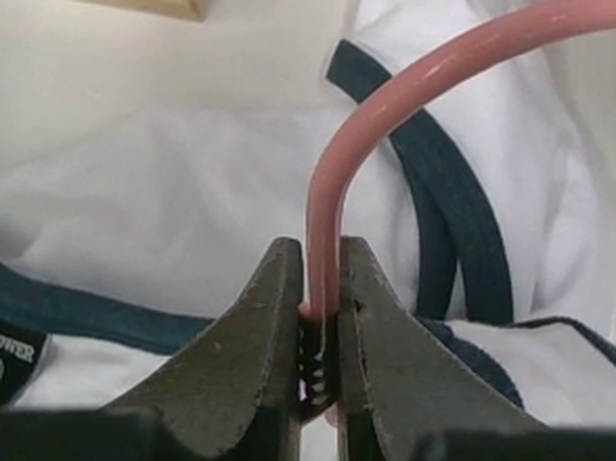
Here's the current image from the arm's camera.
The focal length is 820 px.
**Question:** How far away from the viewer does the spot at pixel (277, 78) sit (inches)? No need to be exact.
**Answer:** 13 inches.

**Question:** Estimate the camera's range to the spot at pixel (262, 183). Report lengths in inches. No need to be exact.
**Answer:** The camera is 11 inches from the spot at pixel (262, 183).

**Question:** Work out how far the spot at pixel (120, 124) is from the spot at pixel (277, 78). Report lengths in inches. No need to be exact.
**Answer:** I get 3 inches.

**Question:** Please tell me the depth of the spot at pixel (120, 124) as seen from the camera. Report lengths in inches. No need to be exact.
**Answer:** About 11 inches.

